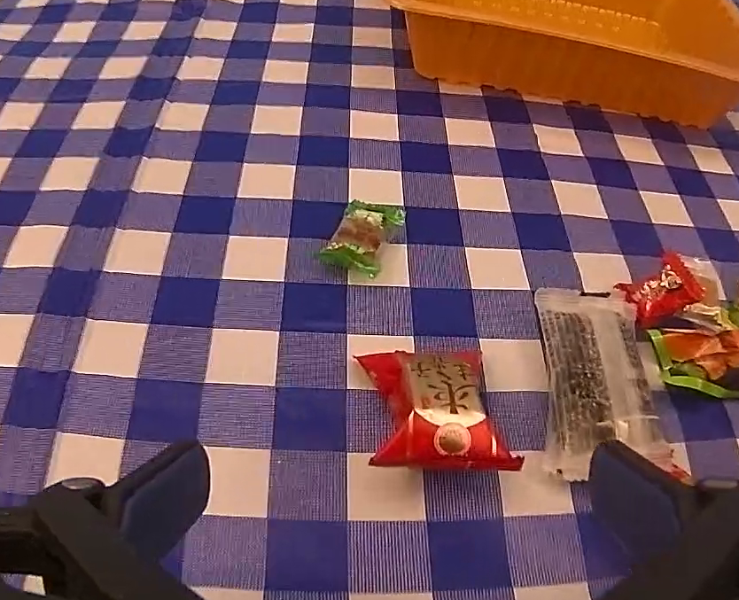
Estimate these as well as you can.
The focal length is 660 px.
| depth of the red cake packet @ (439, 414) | 0.224m |
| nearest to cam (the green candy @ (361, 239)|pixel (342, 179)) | the green candy @ (361, 239) |
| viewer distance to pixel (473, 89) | 0.416m |
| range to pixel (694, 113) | 0.406m |
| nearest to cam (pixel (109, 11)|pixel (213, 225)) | pixel (213, 225) |
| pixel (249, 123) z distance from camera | 0.373m |
